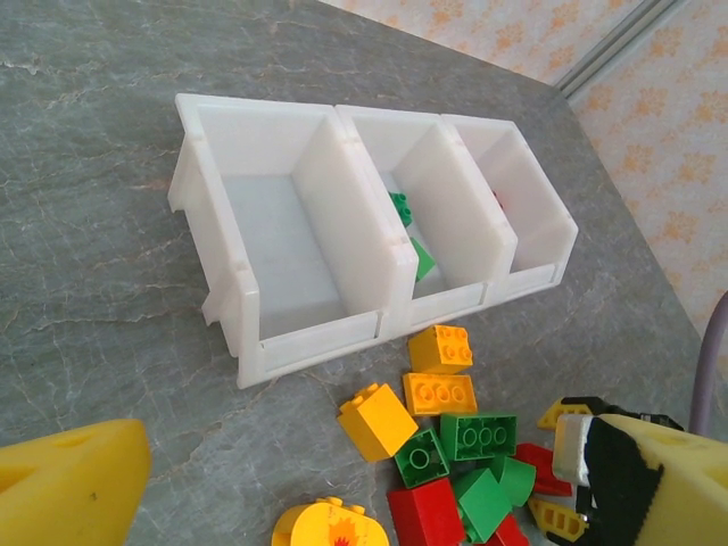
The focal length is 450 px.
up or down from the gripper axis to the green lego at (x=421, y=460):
Down.
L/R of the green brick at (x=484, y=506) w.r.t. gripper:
Right.
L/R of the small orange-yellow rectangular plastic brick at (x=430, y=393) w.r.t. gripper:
Right.
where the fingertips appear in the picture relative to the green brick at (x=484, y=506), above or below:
Above.
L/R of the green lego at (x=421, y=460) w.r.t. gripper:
Right.
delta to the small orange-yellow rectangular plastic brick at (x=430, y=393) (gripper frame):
Right 5.2 cm, down 16.4 cm, forward 20.6 cm.
